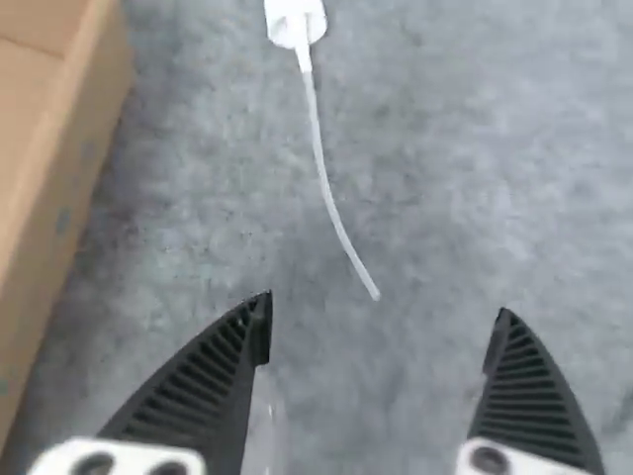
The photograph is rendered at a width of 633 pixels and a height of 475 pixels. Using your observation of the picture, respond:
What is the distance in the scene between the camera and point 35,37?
0.15 m

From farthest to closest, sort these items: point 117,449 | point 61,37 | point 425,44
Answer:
point 425,44
point 61,37
point 117,449

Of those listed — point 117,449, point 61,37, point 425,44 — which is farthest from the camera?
point 425,44

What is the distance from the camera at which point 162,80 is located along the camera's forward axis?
17.6 centimetres

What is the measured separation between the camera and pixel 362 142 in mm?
193

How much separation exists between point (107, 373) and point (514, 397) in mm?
129

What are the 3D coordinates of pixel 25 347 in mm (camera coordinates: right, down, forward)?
(-88, 32, 131)

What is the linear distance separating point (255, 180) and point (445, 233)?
0.09 m

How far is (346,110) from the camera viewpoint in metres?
0.19

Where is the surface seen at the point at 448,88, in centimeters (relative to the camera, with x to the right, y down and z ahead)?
(5.8, -7.0, 21.0)

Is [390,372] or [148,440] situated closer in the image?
[148,440]

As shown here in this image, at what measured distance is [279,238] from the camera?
176mm

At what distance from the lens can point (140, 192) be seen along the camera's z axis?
167 millimetres

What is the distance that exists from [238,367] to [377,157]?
120 mm

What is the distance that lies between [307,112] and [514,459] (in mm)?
151

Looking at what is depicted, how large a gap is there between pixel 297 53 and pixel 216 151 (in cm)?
5.6

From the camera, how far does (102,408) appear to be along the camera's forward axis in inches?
5.93

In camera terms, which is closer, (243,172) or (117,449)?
(117,449)

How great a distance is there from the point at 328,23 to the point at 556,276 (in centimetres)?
15.5

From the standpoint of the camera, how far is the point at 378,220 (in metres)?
0.19

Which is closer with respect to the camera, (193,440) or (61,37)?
(193,440)

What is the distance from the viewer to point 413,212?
0.19 m

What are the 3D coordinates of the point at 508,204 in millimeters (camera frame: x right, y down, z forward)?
(86, -16, 208)
